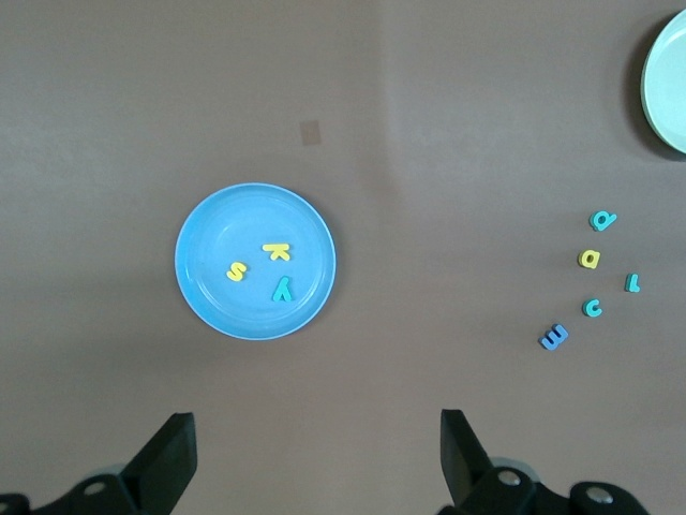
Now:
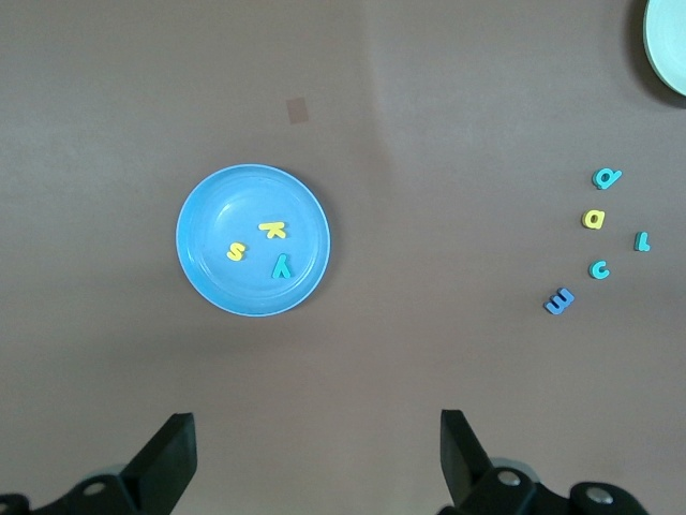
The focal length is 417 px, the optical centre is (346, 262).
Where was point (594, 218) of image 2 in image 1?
[590, 258]
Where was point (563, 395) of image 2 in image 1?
[553, 430]
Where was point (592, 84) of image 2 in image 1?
[593, 130]
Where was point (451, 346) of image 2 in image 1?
[448, 377]
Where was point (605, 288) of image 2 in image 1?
[597, 326]
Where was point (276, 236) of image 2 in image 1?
[279, 258]
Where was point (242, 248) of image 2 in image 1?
[243, 268]
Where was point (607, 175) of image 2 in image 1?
[603, 217]
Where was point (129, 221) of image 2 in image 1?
[124, 233]
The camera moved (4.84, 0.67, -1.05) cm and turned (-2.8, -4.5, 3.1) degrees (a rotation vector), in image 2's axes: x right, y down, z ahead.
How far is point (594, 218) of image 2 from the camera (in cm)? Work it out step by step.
Match in image 1: (590, 258)
Lens distortion: small
With the camera's turn undone = (590, 258) rotated by (2.8, 4.5, -3.1) degrees = (636, 222)
Disparity in x = 636 - 594 = 42 px
Pixels from centre = 636 - 346 = 290 px
Depth = (focal length * move right - pixels from centre * move ahead) / disparity = (417 * 4.84 - 290 * (-1.05)) / 42 = (2018.28 - (-304.5)) / 42 = 2322.78 / 42 = 55.3 cm
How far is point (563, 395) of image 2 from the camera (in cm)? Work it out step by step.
Match in image 1: (553, 430)
Lens distortion: small
With the camera's turn undone = (553, 430) rotated by (2.8, 4.5, -3.1) degrees = (600, 401)
Disparity in x = 600 - 563 = 37 px
Pixels from centre = 600 - 346 = 254 px
Depth = (focal length * move right - pixels from centre * move ahead) / disparity = (417 * 4.84 - 254 * (-1.05)) / 37 = (2018.28 - (-266.7)) / 37 = 2284.98 / 37 = 61.8 cm
